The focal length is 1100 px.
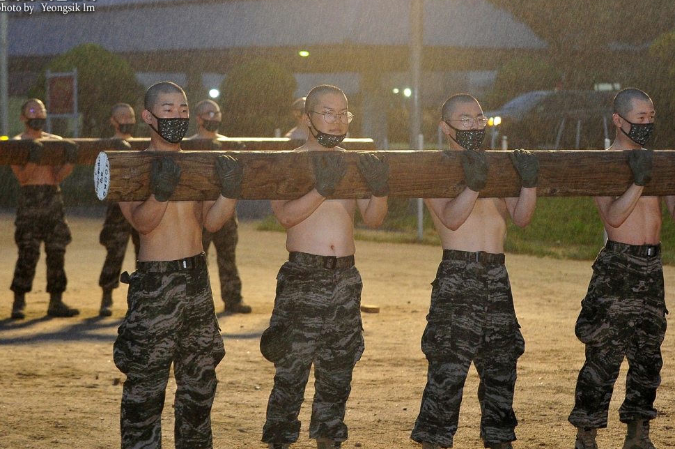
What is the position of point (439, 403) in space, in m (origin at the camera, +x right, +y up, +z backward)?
(0.57, -1.00, -6.17)

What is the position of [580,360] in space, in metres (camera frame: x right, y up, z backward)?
(2.16, -1.21, -9.68)

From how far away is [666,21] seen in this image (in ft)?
107

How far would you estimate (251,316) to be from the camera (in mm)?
12253

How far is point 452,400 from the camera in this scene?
20.3ft

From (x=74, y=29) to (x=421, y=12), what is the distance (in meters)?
21.5

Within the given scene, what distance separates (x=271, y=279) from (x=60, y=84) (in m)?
16.9

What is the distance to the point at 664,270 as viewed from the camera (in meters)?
15.3

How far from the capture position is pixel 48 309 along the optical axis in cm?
1239

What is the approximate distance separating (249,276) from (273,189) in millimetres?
9839

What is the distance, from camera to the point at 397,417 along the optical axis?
780 centimetres

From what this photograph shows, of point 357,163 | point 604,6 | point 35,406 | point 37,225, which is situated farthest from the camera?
point 604,6

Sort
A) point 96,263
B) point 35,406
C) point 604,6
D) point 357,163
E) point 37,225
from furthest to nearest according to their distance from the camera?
point 604,6
point 96,263
point 37,225
point 35,406
point 357,163

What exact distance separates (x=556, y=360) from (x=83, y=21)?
3245 centimetres

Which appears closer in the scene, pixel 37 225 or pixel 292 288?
pixel 292 288

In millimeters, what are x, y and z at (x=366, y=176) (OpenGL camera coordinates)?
(152, 257, -5837)

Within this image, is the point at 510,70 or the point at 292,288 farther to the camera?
the point at 510,70

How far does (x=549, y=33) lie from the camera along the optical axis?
35.3 meters

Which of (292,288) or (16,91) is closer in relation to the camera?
(292,288)

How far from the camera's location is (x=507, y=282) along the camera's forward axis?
636 centimetres

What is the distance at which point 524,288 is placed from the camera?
1402 cm

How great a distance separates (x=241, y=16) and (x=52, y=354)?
86.7 feet

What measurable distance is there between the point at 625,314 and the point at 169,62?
3662 centimetres
